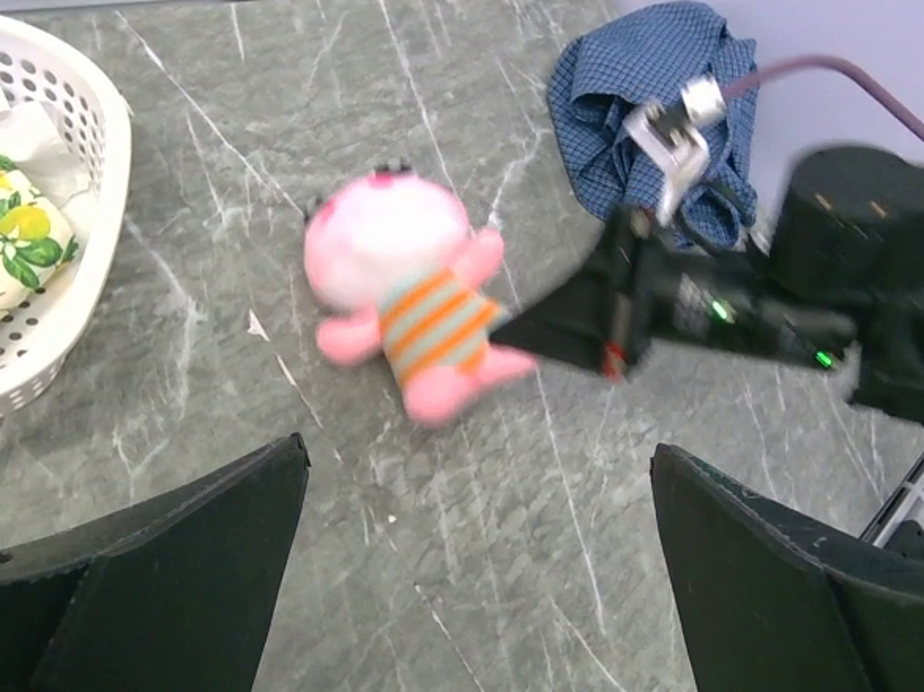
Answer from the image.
The white oval basket at (43, 70) and the toy differ in distance from the gripper's fingertips, and the farther object is the white oval basket.
For the white oval basket at (43, 70) to get to the striped shirt at (435, 322), it must be dragged across the image to the right.
the on-screen vertical direction for getting the striped shirt at (435, 322) to the white oval basket at (43, 70) is up
